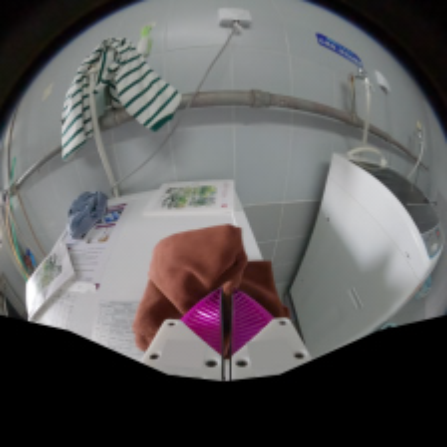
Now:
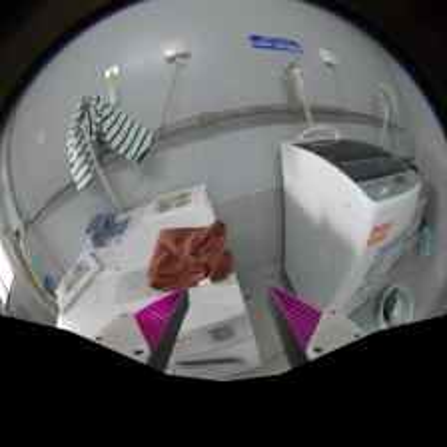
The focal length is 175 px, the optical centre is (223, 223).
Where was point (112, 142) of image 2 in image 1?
[124, 94]
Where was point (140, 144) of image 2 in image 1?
[162, 107]
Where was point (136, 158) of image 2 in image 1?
[151, 124]
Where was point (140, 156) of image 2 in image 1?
[158, 123]
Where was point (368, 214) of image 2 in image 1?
[422, 271]
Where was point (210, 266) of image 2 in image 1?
hidden
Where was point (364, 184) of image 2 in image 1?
[424, 236]
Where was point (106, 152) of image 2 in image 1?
[113, 112]
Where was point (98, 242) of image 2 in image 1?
[79, 232]
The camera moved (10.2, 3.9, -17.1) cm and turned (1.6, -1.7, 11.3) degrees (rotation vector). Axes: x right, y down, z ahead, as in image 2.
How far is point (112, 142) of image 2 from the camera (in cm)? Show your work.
Same point in image 1: (124, 94)
Lens distortion: too large to triangulate
Estimated depth: about 42.8 cm
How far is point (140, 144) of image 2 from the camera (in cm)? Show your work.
Same point in image 1: (162, 107)
Lens distortion: too large to triangulate
Estimated depth: about 49.3 cm
